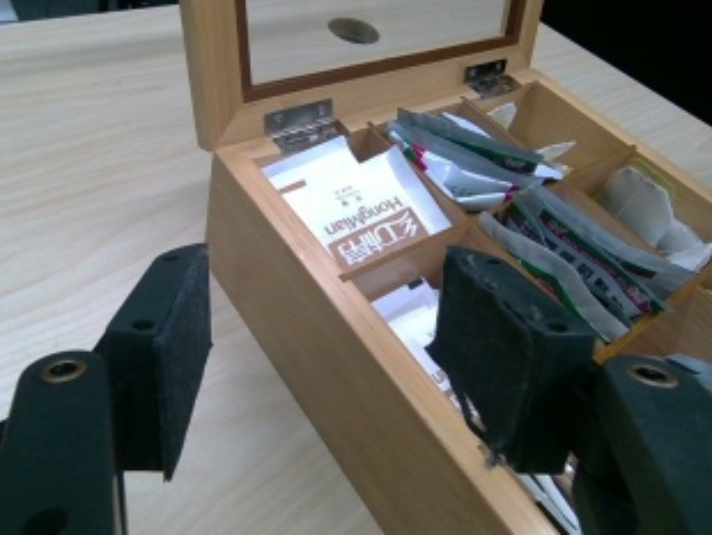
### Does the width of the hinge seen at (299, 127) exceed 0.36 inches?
yes

